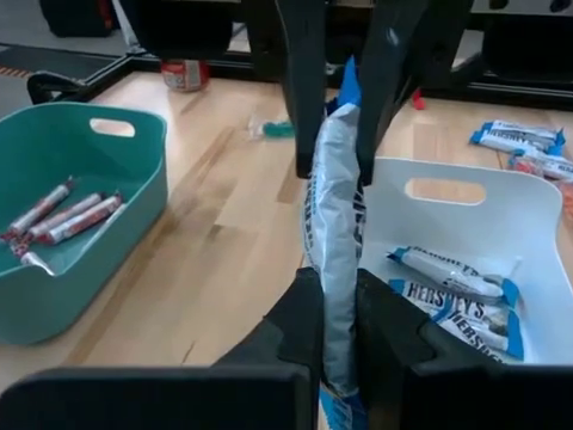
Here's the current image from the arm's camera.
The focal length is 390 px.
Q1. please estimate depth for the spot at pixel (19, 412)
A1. 1.4 inches

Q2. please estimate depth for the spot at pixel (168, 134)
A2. 18.7 inches

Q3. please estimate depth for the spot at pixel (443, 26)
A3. 5.1 inches

